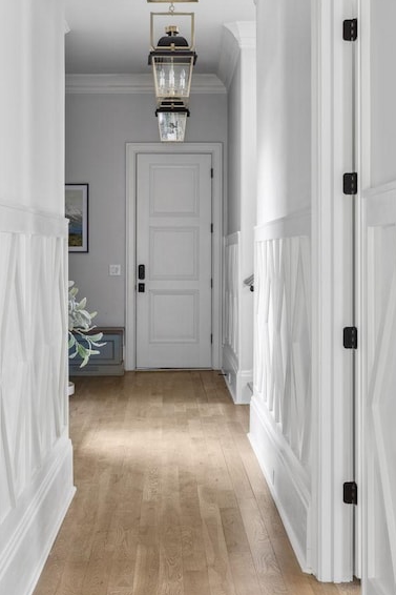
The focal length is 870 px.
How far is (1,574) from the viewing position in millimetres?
2531

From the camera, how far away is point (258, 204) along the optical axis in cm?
521

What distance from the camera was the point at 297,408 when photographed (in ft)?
11.6

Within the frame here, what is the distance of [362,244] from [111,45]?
212 inches

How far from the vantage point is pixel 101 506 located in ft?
13.0

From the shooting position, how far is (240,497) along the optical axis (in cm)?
412

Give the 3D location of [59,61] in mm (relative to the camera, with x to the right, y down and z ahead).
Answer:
(-633, -1076, 3911)

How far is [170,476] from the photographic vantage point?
4.48 m

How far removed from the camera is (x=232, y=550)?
3.41 meters

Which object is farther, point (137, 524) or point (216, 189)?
point (216, 189)

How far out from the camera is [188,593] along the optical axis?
2.98 m

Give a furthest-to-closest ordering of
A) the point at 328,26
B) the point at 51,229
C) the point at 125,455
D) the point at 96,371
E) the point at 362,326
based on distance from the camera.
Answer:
the point at 96,371, the point at 125,455, the point at 51,229, the point at 328,26, the point at 362,326

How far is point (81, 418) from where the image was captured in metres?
6.04

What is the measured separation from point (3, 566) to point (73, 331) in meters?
5.04

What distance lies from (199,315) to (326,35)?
569 cm

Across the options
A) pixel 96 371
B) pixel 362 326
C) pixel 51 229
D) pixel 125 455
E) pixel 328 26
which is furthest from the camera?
pixel 96 371

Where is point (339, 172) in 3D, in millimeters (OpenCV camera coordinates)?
(484, -425, 2971)

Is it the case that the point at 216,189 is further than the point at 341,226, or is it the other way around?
the point at 216,189

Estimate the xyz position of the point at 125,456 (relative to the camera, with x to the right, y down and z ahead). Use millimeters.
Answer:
(-404, 881, 4913)

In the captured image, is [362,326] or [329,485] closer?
[362,326]

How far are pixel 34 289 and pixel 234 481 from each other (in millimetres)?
1705

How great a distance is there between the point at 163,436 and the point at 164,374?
2.73m

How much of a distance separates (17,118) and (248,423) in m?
3.47
